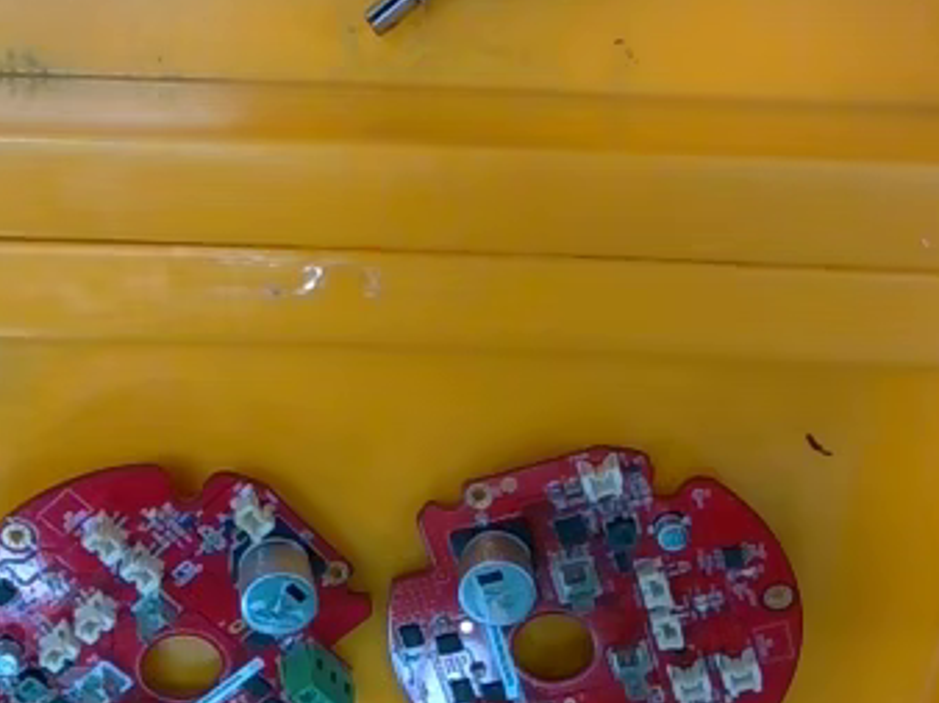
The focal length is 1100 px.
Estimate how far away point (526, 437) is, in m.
0.239
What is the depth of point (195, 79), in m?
0.211
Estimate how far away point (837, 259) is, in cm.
16.0
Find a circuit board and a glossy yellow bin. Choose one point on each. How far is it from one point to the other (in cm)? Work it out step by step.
Circuit board: pixel (690, 612), depth ~ 24.0 cm
Glossy yellow bin: pixel (9, 62), depth ~ 21.0 cm
Gap in the image plane ~ 17.9 cm
Depth gap = 24.0 - 21.0 = 3.0 cm
Total distance = sqrt(gap in the image plane**2 + depth gap**2) = sqrt(17.9**2 + 3.0**2) = 18.1 cm
